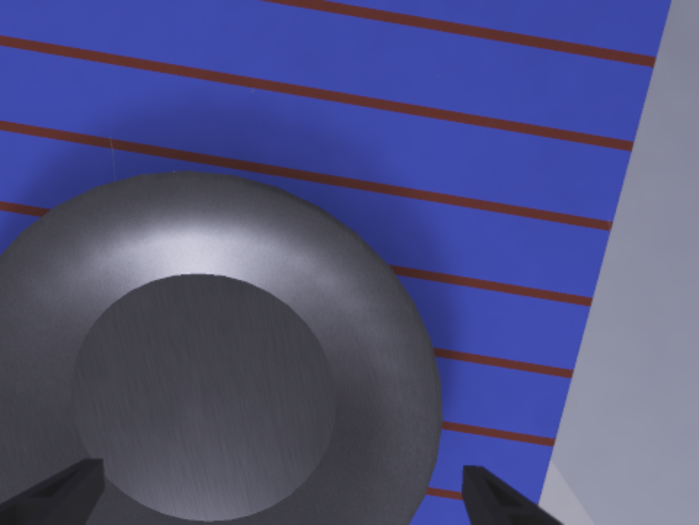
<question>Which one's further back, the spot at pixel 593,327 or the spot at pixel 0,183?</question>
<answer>spot at pixel 593,327</answer>
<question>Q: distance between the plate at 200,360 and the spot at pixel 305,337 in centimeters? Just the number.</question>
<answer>4.9</answer>
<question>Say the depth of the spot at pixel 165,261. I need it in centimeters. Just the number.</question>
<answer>27.0</answer>
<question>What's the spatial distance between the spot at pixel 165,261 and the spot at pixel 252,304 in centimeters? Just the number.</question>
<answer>4.2</answer>
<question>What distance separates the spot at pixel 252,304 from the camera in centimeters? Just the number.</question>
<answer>27.8</answer>
